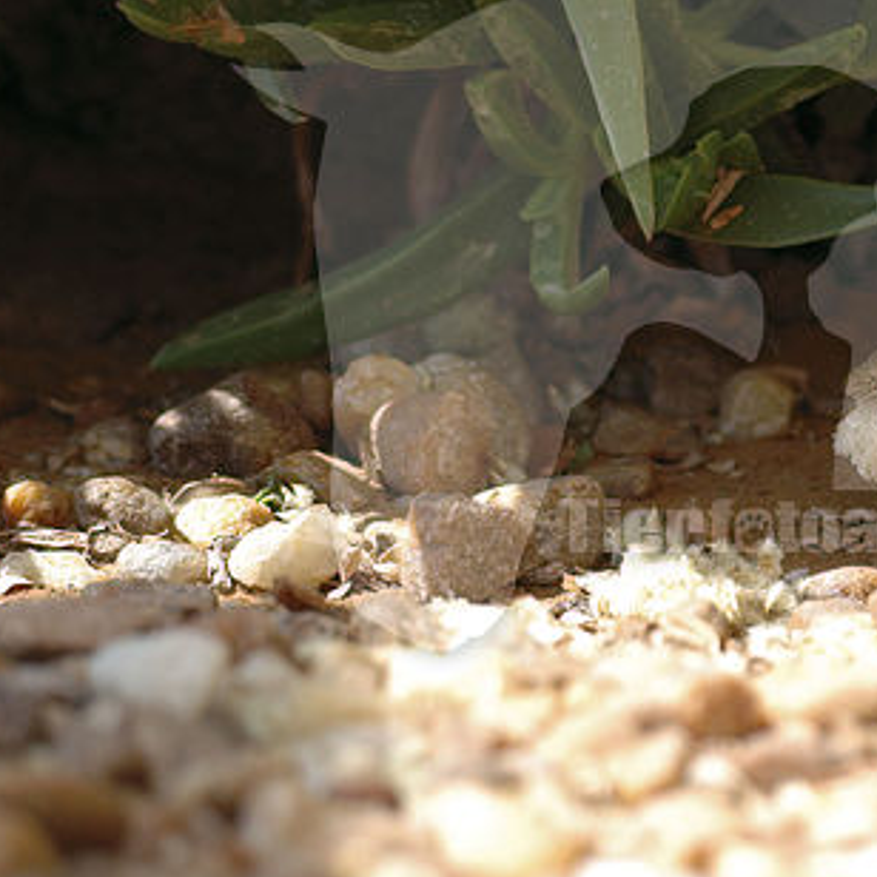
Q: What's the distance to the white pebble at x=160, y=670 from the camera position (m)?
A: In this image, the depth of the white pebble at x=160, y=670 is roughly 0.473 m.
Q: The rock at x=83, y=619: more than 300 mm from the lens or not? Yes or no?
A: yes
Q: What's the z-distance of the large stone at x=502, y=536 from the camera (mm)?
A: The large stone at x=502, y=536 sits 621 mm from the camera.
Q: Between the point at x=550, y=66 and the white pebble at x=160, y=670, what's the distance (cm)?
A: The straight-line distance between the point at x=550, y=66 and the white pebble at x=160, y=670 is 21.9 cm.
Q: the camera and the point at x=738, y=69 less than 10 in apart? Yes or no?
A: no
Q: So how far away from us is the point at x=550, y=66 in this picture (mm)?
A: The point at x=550, y=66 lies at roughly 639 mm from the camera.
